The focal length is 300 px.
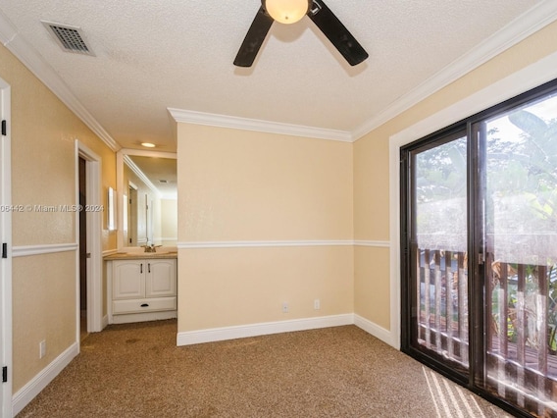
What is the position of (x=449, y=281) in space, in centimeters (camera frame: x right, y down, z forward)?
(145, 61, 248)

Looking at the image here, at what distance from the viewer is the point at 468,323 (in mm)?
2233

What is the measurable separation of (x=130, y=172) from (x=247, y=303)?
299 cm

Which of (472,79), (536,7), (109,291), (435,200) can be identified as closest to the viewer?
(536,7)

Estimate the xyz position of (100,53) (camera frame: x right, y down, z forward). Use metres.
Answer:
(-1.26, -1.11, 2.21)

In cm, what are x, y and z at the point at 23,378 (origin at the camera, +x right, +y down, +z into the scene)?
(-176, 117, 217)

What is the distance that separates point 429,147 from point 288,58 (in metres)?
1.51

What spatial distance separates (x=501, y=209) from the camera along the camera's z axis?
6.62 ft

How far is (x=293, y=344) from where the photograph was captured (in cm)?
314

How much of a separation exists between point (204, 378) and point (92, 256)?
2.16 metres

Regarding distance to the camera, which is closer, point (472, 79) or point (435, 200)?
point (472, 79)

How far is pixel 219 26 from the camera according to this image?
1.90 m

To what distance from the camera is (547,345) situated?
5.76 feet

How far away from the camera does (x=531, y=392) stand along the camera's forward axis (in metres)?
1.84

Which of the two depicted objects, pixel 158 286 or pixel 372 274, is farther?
pixel 158 286

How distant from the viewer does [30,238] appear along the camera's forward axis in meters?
2.29

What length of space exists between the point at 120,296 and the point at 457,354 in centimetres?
387

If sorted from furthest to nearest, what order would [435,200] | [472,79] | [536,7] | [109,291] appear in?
[109,291] > [435,200] > [472,79] > [536,7]

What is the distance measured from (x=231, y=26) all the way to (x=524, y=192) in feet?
7.01

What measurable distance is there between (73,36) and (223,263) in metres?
2.32

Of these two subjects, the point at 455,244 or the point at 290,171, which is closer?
the point at 455,244

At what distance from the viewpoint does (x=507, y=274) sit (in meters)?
1.97

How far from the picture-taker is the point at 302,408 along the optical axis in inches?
79.9
